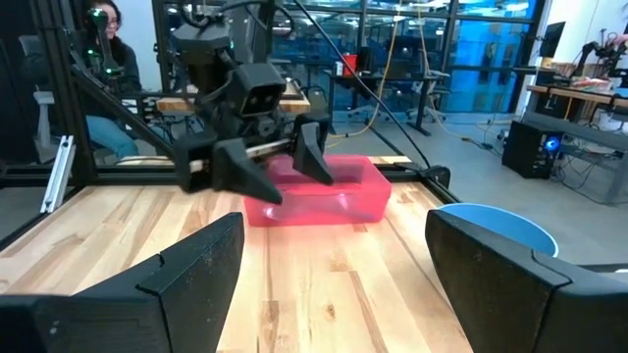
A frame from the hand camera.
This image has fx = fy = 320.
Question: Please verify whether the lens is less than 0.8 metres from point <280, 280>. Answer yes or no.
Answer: yes

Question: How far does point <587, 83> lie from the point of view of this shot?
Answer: 296.4 centimetres

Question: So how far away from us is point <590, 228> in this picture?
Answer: 221.0 centimetres

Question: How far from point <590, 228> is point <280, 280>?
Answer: 268.7 centimetres

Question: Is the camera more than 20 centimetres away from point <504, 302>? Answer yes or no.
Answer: no

